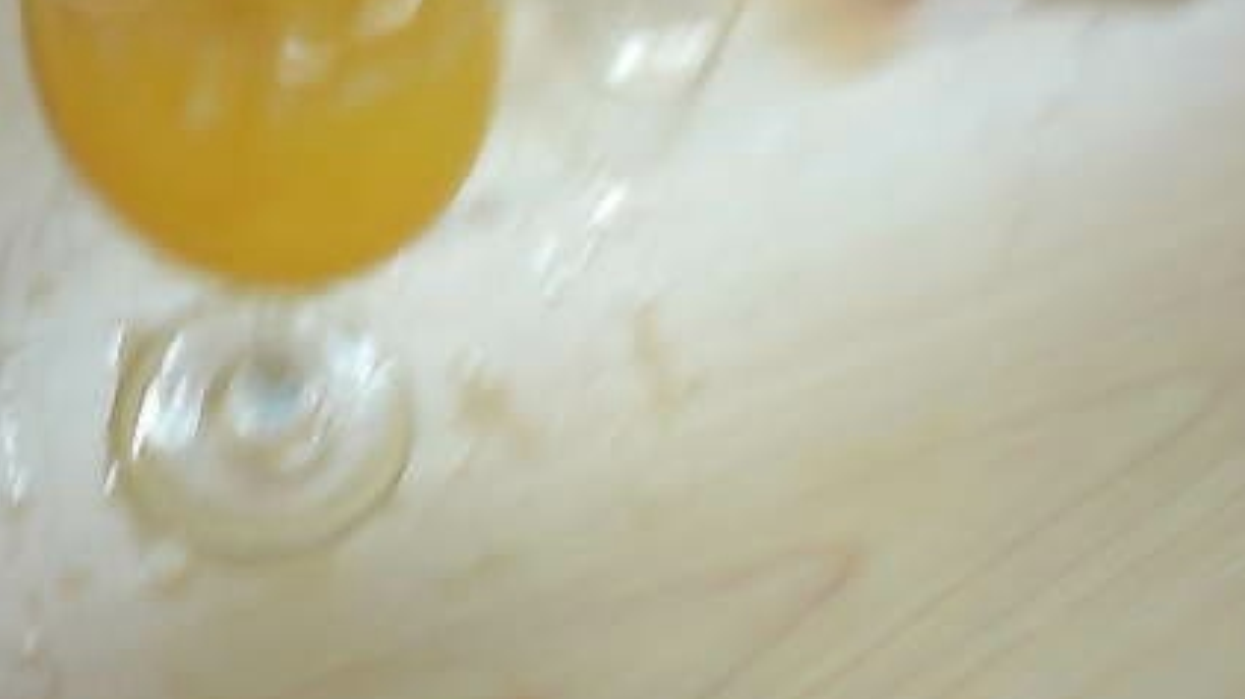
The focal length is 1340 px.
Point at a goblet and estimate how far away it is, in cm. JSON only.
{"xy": [258, 42], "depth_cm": 18.6}
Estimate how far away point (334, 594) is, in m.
0.34
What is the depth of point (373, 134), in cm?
20.4
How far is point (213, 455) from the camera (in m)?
0.35
